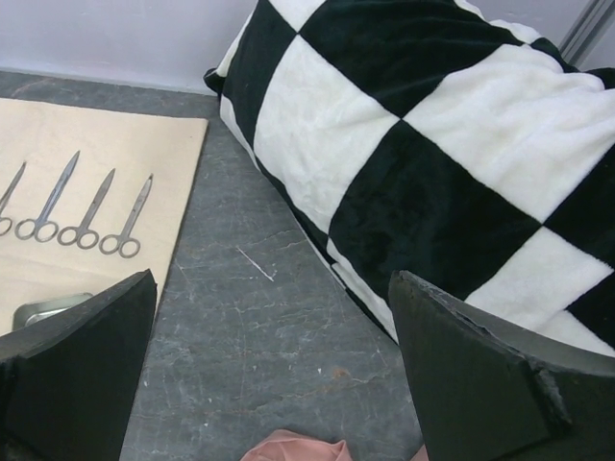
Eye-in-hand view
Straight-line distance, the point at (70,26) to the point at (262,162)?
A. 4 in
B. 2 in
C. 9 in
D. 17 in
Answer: D
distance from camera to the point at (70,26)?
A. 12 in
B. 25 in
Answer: B
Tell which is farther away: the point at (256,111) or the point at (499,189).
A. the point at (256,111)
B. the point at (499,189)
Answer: A
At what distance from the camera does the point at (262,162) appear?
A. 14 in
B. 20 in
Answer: B
